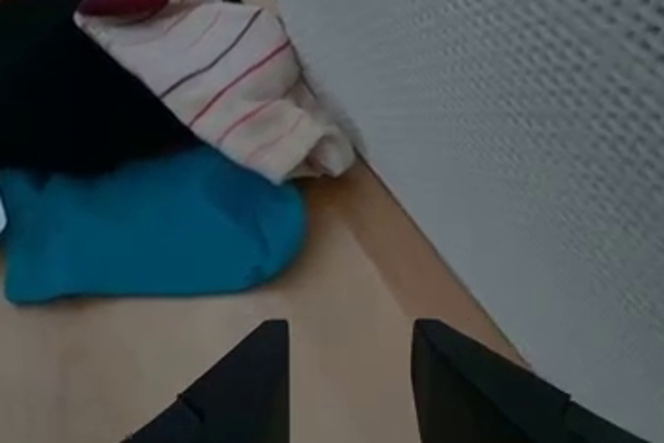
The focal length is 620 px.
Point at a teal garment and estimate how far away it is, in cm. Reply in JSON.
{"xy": [173, 229], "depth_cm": 30.6}
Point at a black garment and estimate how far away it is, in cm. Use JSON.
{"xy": [10, 96], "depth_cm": 31.3}
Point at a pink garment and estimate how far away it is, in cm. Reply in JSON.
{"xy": [202, 46], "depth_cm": 31.7}
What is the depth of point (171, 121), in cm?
32.3
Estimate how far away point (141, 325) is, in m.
0.291
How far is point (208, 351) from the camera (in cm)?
28.1
